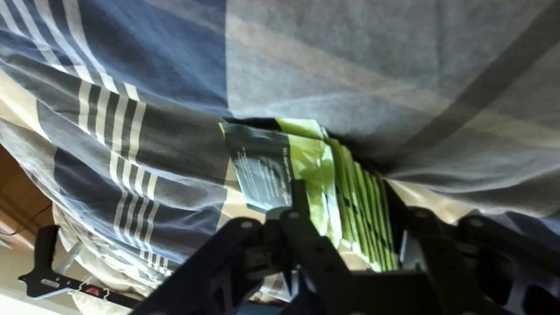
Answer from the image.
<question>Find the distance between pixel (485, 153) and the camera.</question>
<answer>around 4.4 inches</answer>
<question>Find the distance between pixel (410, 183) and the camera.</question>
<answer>around 6.0 inches</answer>
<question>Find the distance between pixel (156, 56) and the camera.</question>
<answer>around 5.1 inches</answer>
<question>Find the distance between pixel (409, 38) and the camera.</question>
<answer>around 3.3 inches</answer>
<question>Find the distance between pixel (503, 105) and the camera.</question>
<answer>around 3.7 inches</answer>
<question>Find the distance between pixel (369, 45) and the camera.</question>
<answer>around 3.6 inches</answer>
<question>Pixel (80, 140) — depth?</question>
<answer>around 9.8 inches</answer>
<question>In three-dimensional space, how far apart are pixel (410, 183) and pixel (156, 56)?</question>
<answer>around 4.9 inches</answer>
